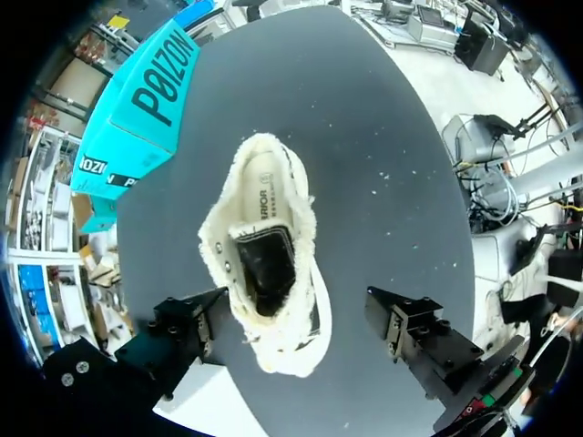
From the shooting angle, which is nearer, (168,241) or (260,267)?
(260,267)

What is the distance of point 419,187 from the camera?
19.1 centimetres

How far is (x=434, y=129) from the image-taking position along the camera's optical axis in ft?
0.618

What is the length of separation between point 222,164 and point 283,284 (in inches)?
7.54

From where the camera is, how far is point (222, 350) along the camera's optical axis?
230 millimetres

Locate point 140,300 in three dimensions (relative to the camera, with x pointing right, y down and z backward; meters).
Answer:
(-0.331, 0.163, -0.282)

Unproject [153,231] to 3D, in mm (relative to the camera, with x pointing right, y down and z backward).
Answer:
(-260, 14, -278)

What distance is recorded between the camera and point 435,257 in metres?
0.180

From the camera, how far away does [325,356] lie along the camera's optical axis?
0.650 ft

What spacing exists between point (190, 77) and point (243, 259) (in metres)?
0.453

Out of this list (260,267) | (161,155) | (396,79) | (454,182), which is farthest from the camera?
(161,155)

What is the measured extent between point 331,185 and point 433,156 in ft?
0.466

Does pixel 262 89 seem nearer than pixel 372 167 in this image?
No

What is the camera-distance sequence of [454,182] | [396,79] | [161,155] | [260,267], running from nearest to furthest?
[260,267], [454,182], [396,79], [161,155]

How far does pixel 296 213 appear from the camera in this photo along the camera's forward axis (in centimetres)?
12.6

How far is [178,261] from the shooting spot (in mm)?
257

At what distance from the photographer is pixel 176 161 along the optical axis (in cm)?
27.6

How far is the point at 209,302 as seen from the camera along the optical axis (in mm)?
76

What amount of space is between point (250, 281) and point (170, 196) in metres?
0.230

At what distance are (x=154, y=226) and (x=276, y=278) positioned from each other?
0.906ft

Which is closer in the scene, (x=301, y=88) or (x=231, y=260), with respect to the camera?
(x=231, y=260)

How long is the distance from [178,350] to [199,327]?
0.018 m

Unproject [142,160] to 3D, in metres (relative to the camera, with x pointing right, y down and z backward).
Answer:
(-0.280, -0.114, -0.251)
